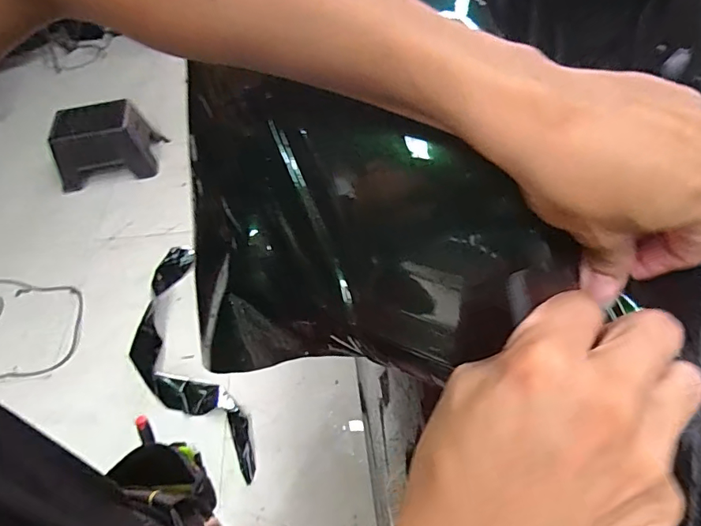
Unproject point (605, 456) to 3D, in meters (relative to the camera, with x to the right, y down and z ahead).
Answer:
(0.076, 0.058, 0.142)

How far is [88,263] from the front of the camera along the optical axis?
1.852 metres

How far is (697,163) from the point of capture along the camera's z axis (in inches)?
6.48

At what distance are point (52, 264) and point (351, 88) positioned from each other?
2041 mm

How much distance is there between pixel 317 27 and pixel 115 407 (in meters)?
1.549

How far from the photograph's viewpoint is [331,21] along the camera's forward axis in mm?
167

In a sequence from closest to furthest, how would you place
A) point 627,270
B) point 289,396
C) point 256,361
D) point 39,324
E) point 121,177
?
point 627,270, point 256,361, point 289,396, point 39,324, point 121,177

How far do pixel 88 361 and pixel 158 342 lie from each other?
224mm

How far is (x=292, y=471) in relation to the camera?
4.416 feet

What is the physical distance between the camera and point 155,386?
151.4 cm

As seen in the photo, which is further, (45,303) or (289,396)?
(45,303)

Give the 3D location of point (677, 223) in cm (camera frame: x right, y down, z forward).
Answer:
(12.1, -1.5, 17.4)

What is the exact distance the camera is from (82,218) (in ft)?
6.505

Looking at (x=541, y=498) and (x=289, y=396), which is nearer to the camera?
(x=541, y=498)

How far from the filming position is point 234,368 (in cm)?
30.5

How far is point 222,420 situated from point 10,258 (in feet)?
4.013

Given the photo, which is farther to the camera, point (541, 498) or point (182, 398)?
point (182, 398)

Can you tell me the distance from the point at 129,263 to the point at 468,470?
189.8cm

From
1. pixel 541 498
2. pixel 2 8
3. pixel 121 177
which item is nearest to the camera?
pixel 541 498

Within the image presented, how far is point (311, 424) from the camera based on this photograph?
4.643 feet

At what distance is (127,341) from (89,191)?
32.27 inches

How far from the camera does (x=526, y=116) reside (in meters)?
0.156

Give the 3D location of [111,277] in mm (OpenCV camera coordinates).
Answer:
(-906, 55, 1791)
